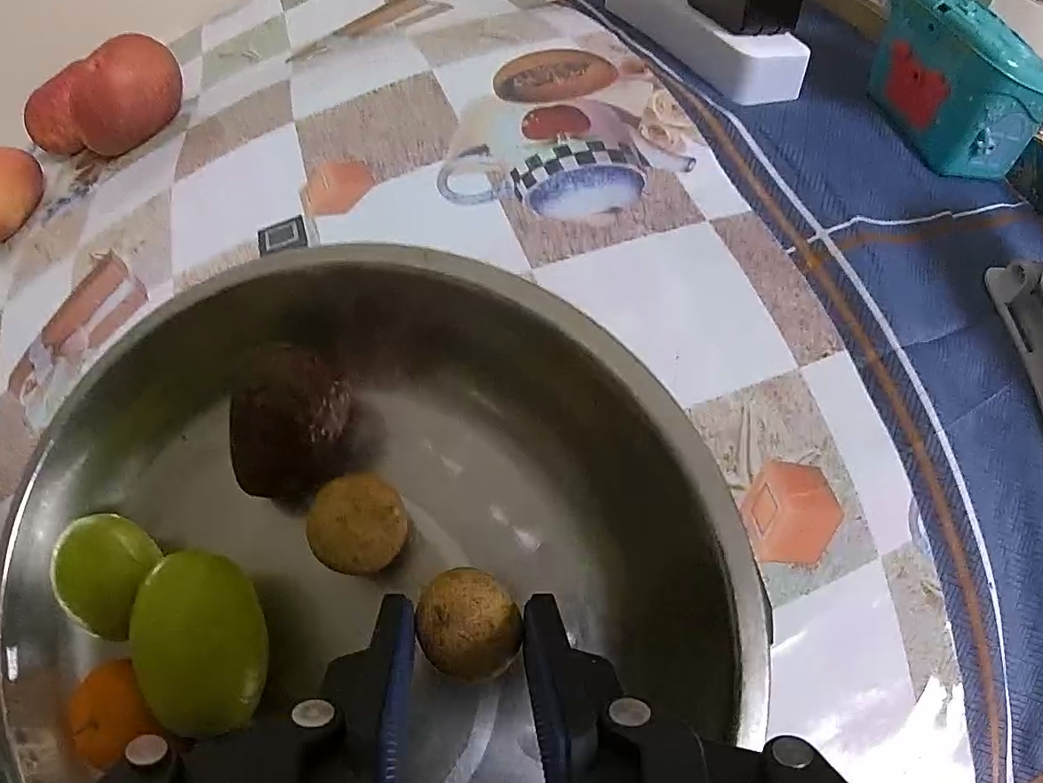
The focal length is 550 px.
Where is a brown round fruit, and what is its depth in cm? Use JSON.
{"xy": [470, 623], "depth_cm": 11.7}
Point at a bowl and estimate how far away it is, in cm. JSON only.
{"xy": [688, 475], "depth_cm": 11.0}
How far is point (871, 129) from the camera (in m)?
0.162
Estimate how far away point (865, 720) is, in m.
0.110
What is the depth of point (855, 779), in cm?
10.6
